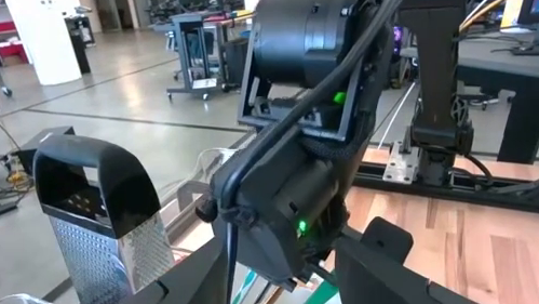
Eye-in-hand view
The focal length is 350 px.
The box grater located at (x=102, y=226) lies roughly 23 cm from the fingertips.
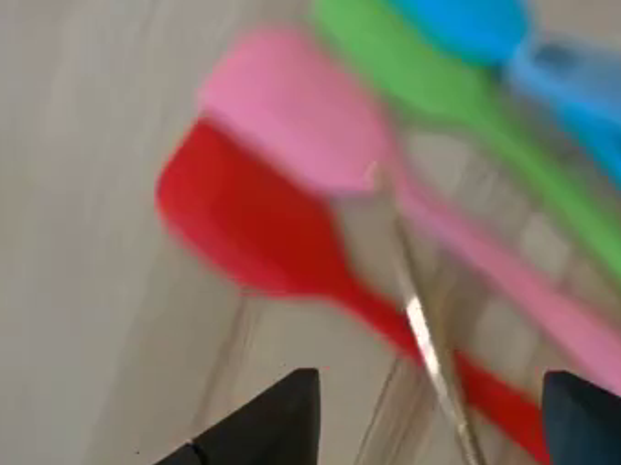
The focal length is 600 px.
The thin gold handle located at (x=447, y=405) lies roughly 10 cm from the fingertips.
